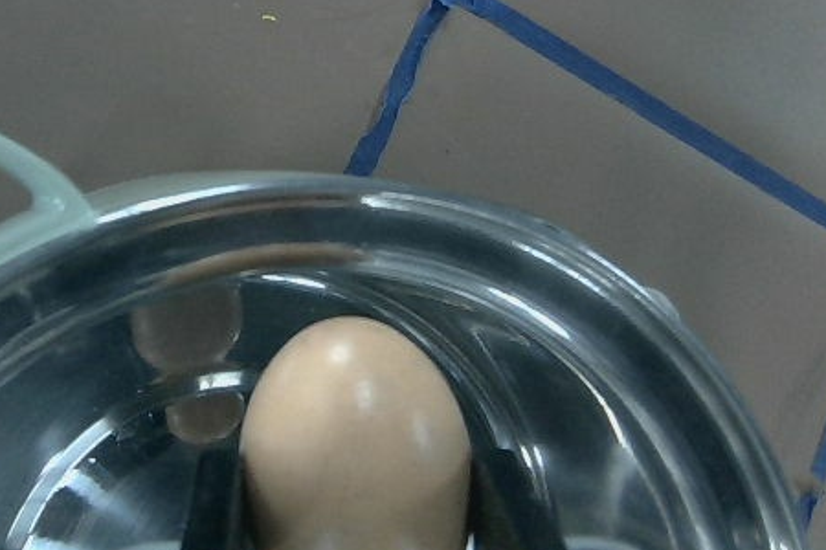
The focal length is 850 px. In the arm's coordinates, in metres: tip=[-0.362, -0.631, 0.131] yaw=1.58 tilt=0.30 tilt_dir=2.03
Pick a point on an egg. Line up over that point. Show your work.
Egg: pixel (355, 453)
Going straight down, the gripper lands at: (355, 503)
Error right in the image ≈ 0.000 m
Error up in the image ≈ 0.009 m
Image right, in the arm's axes = (cos(yaw), sin(yaw)) = (cos(1.58), sin(1.58)) = (-0.009, 1.000)
Image up, in the arm's axes = (-sin(yaw), cos(yaw)) = (-1.000, -0.009)
Move = error right × image right + error up × image up = 0.000 × (-0.009, 1.000) + 0.009 × (-1.000, -0.009) = (-0.009, 0.000) m
New position = tip + move = (-0.362, -0.631) + (-0.009, 0.000) = (-0.371, -0.631) m
Length of the move = √((-0.009)² + 0.000²) = 0.009 m
Lined up to begin with (within 0.02 m)? 0.009 < 0.02, so yes
